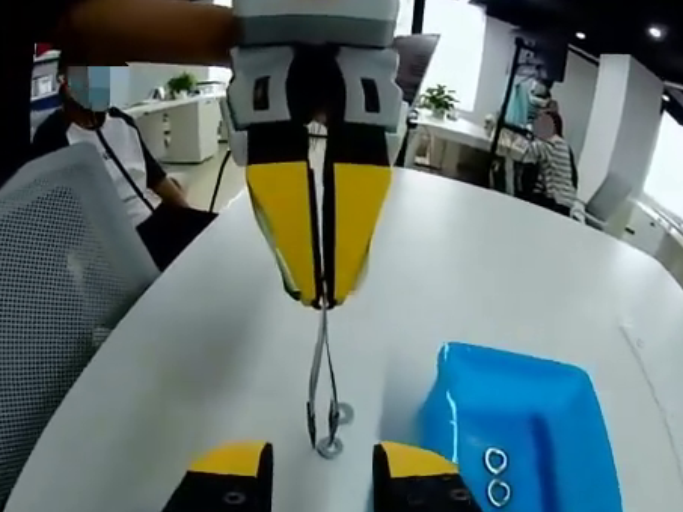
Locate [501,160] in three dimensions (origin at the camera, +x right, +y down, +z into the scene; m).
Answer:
(1.157, -0.731, 2.054)

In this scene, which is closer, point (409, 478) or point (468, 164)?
point (409, 478)

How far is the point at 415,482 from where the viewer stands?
7.3 cm

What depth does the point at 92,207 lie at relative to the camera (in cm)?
22.2

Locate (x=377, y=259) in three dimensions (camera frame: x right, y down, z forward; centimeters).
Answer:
(4.0, 0.4, 35.1)

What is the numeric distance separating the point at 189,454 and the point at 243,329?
0.110 m

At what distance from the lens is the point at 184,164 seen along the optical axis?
122.69 inches

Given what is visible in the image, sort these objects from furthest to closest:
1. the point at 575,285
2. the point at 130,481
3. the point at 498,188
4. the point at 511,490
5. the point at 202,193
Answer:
the point at 202,193, the point at 498,188, the point at 575,285, the point at 511,490, the point at 130,481

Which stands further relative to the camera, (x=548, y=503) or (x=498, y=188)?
(x=498, y=188)

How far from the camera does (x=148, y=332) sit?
21.8cm

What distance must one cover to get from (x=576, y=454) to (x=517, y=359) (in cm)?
8.4

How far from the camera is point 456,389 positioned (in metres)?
0.188

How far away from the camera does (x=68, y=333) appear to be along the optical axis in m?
0.189

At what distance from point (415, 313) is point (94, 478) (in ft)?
0.931

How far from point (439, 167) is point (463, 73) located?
180.1cm

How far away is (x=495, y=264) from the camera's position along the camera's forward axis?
15.27 inches

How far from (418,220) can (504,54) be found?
4.304 m

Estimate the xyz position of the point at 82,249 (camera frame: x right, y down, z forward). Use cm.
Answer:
(-22.6, -1.6, 21.3)

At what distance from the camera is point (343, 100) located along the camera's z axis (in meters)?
0.124

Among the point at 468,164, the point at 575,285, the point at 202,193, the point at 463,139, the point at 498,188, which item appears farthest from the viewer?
the point at 468,164

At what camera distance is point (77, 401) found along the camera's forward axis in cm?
14.9

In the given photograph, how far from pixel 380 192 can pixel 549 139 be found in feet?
7.063

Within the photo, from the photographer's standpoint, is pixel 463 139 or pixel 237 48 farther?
pixel 463 139
